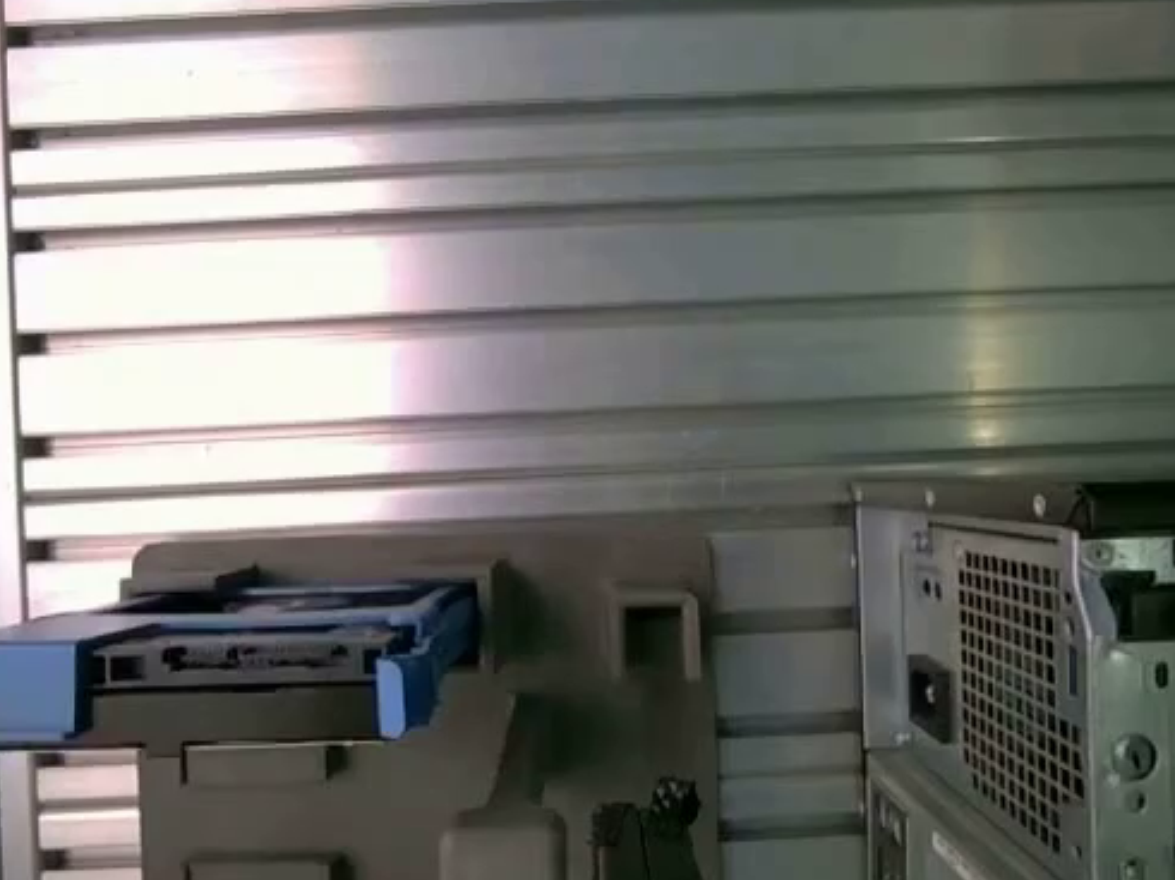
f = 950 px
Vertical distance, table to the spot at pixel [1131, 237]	0.000 m
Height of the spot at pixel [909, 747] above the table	0.022 m
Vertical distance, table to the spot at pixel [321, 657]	0.154 m
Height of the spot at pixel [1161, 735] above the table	0.171 m
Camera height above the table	0.364 m
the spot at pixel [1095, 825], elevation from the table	0.171 m
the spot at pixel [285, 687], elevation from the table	0.155 m
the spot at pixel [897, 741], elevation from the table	0.016 m
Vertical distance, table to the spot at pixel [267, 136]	0.000 m
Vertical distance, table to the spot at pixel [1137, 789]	0.171 m
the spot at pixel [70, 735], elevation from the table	0.158 m
